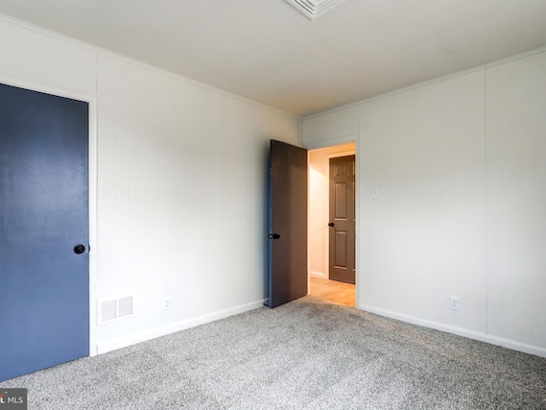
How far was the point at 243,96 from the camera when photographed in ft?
11.8

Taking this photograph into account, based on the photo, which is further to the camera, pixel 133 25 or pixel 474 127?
pixel 474 127

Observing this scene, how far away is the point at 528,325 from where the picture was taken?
262 cm

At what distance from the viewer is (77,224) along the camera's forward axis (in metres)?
2.37

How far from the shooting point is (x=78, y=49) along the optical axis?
2.40 metres

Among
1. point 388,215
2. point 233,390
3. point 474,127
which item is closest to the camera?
point 233,390

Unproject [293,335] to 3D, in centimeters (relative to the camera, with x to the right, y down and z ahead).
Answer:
(19, 124, 291)

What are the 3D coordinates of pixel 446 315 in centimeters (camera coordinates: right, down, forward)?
(173, 110, 307)

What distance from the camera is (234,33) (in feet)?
7.55

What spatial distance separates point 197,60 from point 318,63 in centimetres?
109

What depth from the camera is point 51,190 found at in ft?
7.41

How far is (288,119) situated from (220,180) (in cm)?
148

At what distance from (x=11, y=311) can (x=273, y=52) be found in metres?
2.77

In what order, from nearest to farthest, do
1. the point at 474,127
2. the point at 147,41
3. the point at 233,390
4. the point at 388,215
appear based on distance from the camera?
the point at 233,390 < the point at 147,41 < the point at 474,127 < the point at 388,215

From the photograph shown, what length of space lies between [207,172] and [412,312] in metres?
2.66

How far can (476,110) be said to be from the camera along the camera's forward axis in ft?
9.48

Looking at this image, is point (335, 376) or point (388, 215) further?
point (388, 215)

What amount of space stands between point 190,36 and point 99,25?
0.64 m

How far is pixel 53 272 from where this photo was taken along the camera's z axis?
7.42 feet

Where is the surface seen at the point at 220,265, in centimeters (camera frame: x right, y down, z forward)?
(-59, 68, 340)

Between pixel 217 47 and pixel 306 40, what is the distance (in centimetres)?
73

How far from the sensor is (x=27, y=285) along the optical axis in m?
2.16

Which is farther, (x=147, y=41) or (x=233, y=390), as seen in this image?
(x=147, y=41)
